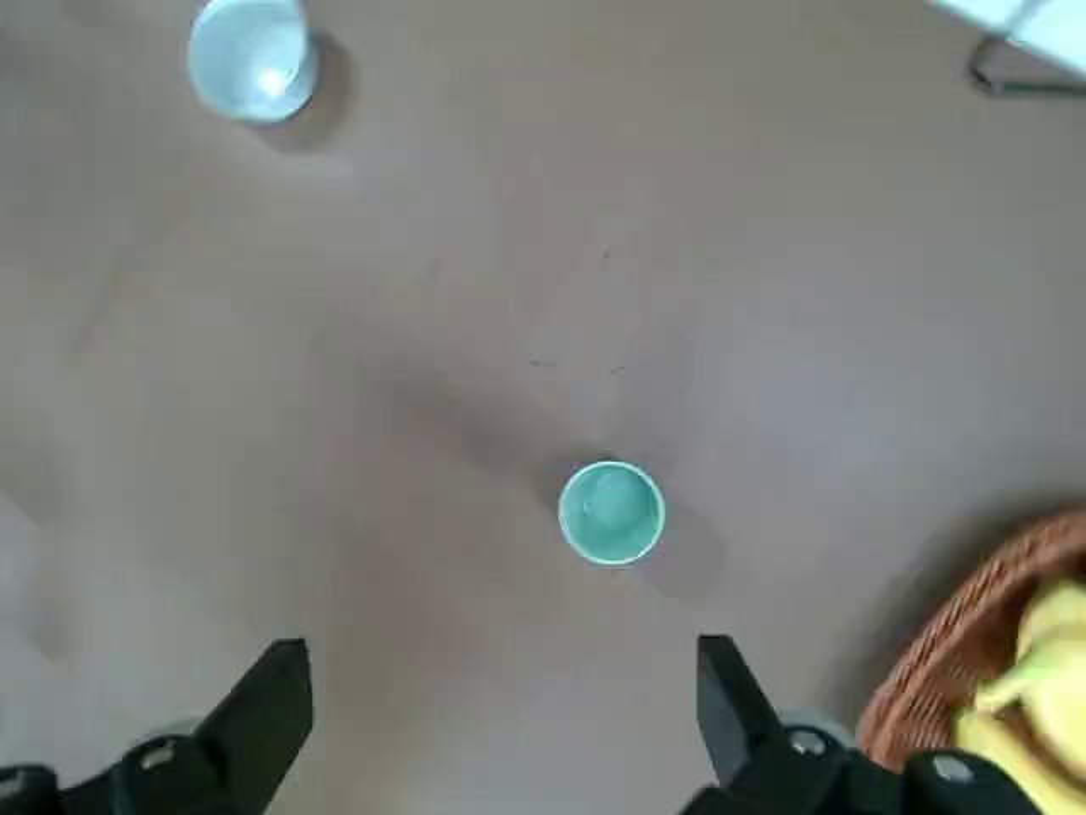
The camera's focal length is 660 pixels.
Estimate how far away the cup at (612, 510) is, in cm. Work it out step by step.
True size ≈ 8.8 cm
Edges: (612, 460), (612, 566)
Size in pixels = 566 - 460 = 106 px
Depth = focal length × true size / size in pixels = 660 × 8.8 / 106 = 54.8 cm
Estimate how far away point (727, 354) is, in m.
0.550
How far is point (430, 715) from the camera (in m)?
0.603
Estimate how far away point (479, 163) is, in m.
0.597
